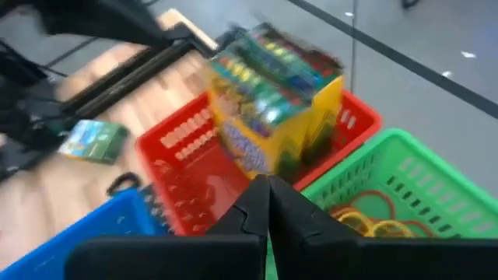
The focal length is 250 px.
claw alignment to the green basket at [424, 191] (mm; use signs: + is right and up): +105, -31
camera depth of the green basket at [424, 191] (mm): 162
